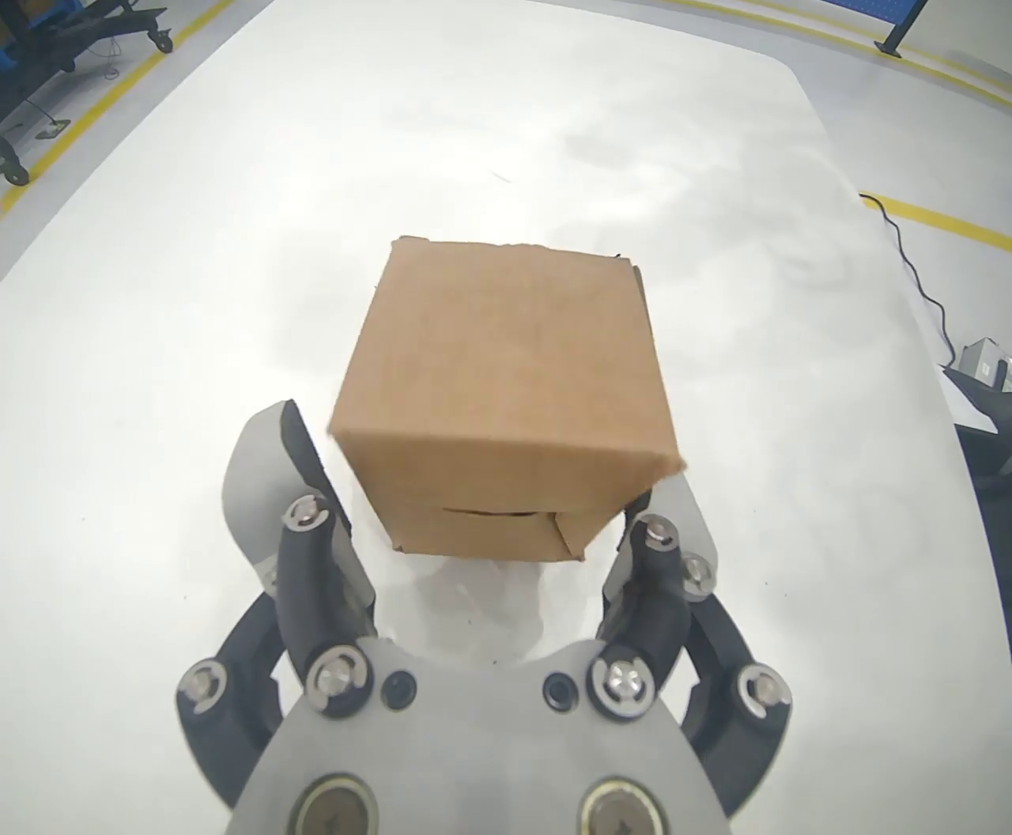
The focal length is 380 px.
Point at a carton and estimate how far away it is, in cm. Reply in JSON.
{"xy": [506, 370], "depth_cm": 8.6}
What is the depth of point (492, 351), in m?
0.09
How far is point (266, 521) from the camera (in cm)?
8.5
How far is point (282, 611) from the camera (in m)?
0.07
